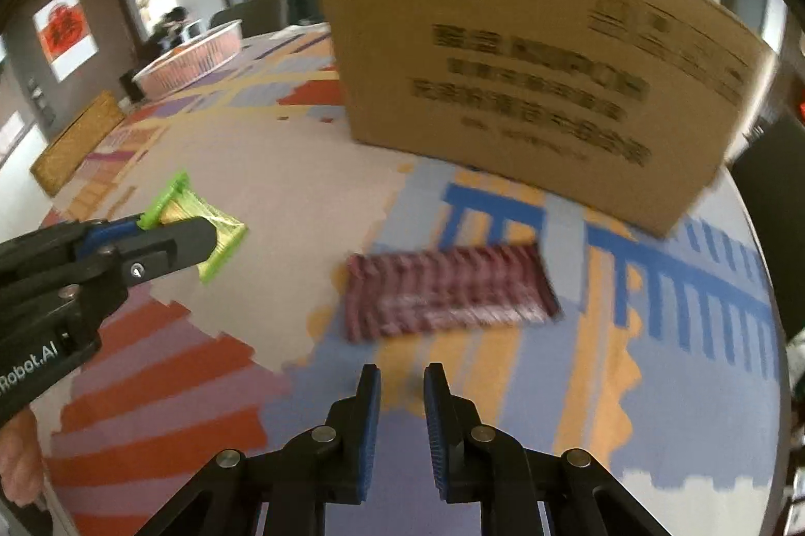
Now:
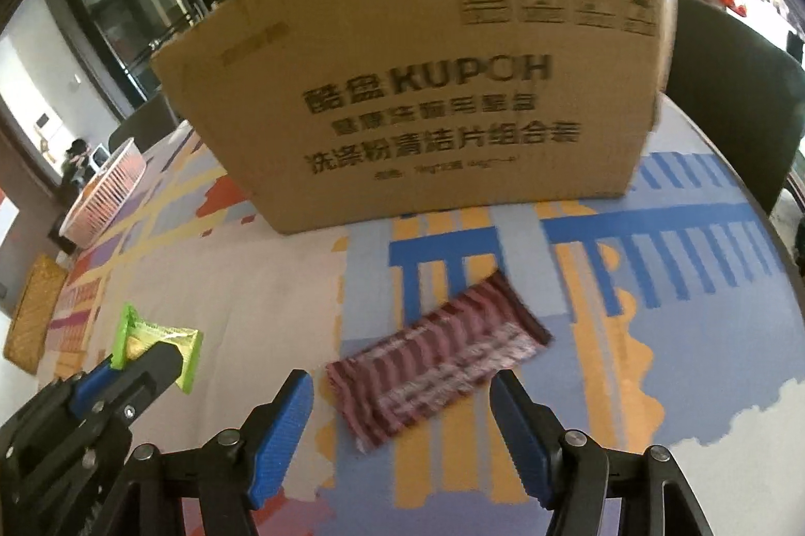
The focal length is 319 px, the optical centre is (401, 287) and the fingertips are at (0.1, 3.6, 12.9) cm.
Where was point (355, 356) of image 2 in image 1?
[380, 256]
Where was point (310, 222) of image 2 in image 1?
[388, 139]
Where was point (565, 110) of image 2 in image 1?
[642, 134]
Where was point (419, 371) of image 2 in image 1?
[433, 289]
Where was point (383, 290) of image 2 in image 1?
[428, 217]
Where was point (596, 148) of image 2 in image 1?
[656, 181]
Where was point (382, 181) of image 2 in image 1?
[466, 127]
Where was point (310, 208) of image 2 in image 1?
[393, 126]
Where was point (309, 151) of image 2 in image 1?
[417, 75]
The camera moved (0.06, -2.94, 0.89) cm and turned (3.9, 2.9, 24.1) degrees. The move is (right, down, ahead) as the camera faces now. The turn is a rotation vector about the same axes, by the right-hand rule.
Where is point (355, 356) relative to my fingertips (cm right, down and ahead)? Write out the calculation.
In image 1: (380, 256)
Lens distortion: small
With the camera's turn undone = (380, 256) rotated by (-3.9, -2.9, -24.1) degrees = (358, 292)
Shift in y = 292 - 356 = -64 px
Pixels from centre = 292 - 287 = 5 px
Depth = (focal length * move down - pixels from centre * move ahead) / shift = (319 * (-2.94) - 5 * 0.89) / (-64) = (-937.86 - 4.45) / (-64) = -942.31 / (-64) = 14.7 cm
Right of the camera = (x - centre x) * depth / focal length = (355 - 401) * 14.7 / 319 = -2.1 cm
Down from the camera = (y - centre y) * depth / focal length = (356 - 287) * 14.7 / 319 = 3.2 cm
From the fingertips = (right, down, depth) - fingertips = (-2.1, 3.2, 14.7) - (0.1, 3.6, 12.9) = (-2.2, -0.4, 1.8) cm
Would closing now pinch that exact spot? no
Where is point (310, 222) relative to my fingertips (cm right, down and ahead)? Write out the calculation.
In image 1: (388, 139)
Lens distortion: too large to triangulate
Estimated depth ≈ 19.1 cm
Right of the camera ≈ -5.7 cm
Down from the camera ≈ -4.1 cm
From the fingertips = (right, down, depth) - fingertips = (-5.7, -4.1, 19.1) - (0.1, 3.6, 12.9) = (-5.8, -7.7, 6.2) cm
Would closing now pinch that exact spot? no
